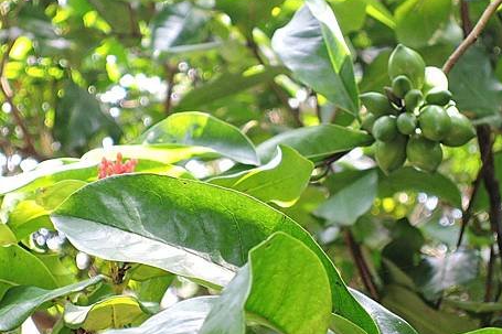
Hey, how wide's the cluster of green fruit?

~5.3 cm

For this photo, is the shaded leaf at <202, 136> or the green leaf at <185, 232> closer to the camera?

The green leaf

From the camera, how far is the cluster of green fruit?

~68.8 cm

